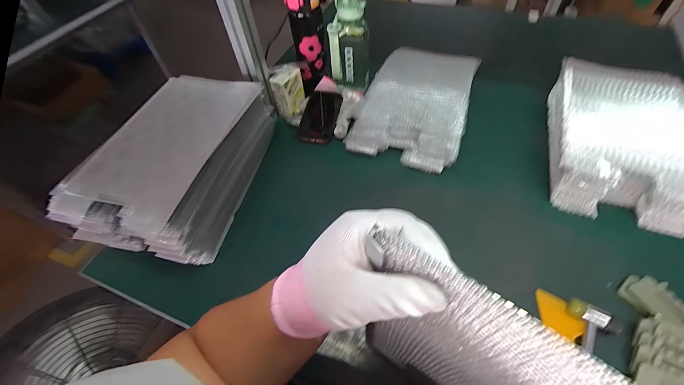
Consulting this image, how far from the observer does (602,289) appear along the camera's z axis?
0.455 m

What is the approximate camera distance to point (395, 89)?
2.081ft

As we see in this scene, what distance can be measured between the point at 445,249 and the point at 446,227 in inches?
13.79

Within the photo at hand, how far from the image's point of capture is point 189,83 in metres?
0.611

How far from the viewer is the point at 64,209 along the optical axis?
47.2cm

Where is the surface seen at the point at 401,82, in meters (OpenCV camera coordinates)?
(0.126, -0.235, 0.639)

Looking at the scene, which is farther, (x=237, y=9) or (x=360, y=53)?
(x=360, y=53)

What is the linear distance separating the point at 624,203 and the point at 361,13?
2.042 ft

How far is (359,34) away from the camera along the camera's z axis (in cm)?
66.1

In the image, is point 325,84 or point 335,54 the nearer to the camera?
point 335,54

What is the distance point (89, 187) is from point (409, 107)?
0.598 meters

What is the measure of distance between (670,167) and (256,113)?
28.32 inches

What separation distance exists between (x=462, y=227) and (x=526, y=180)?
203 millimetres

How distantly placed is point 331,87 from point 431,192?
0.411 meters

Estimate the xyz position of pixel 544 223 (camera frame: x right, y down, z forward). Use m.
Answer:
(0.364, 0.056, 0.538)

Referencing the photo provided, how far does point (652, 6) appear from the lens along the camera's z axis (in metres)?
1.656

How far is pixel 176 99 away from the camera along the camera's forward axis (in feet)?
1.935

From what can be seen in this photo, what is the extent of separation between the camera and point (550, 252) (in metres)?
0.500

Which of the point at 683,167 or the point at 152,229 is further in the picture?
the point at 683,167

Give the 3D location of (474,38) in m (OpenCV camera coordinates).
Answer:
(0.394, -0.456, 0.886)

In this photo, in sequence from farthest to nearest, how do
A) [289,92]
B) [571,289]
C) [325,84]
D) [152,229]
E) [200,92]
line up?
[325,84]
[289,92]
[200,92]
[571,289]
[152,229]

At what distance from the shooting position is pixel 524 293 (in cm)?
46.3

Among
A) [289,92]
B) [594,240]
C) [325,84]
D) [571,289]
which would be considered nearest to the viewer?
[571,289]
